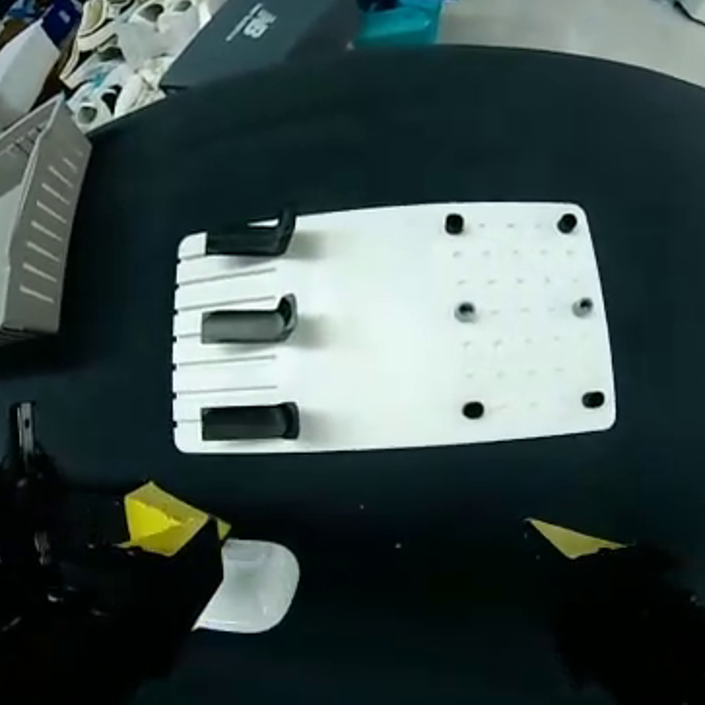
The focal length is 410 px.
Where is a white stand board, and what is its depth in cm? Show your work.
Position in the image: (383, 364)
Edges: (382, 207), (396, 448)
Size in the image = sqrt((396 - 382)^2 + (448 - 207)^2) = 241 px
Physical size ≈ 15.9 cm
Depth = focal length * physical size / size in the image = 410 * 15.9 / 241 = 27.0 cm
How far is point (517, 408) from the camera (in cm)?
24.2
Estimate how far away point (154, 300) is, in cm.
28.4
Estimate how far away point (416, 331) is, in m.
0.25
